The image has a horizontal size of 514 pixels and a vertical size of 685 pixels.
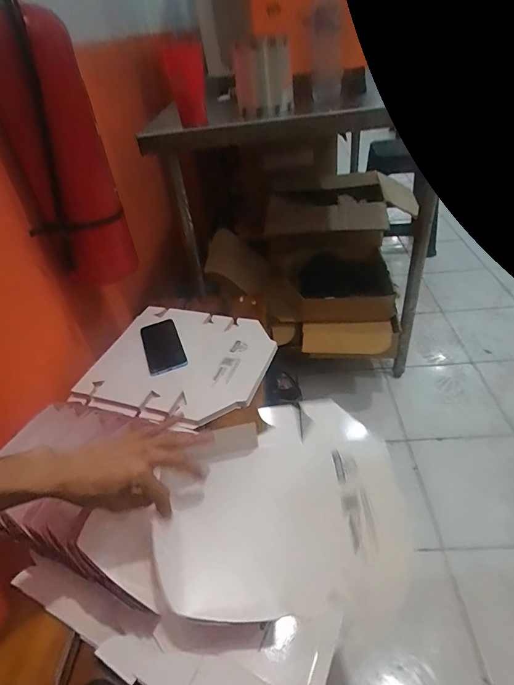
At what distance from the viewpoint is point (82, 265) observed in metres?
0.838

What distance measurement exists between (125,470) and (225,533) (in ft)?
0.548

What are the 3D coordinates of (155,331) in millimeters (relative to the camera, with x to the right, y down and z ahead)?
(-218, -23, 846)

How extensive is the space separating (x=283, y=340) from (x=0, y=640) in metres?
0.887

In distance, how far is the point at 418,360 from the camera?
1352 millimetres

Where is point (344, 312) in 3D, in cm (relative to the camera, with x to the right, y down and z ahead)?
(24.9, -8.5, 112.4)

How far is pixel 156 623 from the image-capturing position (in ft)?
1.430

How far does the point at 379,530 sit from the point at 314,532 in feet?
0.267

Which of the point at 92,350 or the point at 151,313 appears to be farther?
the point at 92,350

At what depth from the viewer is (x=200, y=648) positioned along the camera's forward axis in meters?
0.421

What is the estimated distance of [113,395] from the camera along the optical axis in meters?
0.739

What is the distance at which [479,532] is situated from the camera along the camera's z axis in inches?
36.67

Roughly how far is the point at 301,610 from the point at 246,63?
0.918 meters

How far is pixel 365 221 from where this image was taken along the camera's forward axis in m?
1.250

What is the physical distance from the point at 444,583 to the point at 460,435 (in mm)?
443

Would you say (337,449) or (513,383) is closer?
(337,449)

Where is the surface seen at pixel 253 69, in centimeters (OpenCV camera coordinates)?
(-0.7, -54.3, 78.1)

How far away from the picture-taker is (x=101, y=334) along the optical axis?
3.525 ft

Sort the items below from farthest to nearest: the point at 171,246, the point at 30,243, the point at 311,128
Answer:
the point at 311,128
the point at 171,246
the point at 30,243

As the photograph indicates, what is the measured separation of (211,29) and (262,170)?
607mm

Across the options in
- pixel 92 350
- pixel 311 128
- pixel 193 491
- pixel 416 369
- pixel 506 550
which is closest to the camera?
pixel 193 491

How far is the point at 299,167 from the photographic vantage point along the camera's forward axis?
1653 mm

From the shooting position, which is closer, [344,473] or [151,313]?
[344,473]
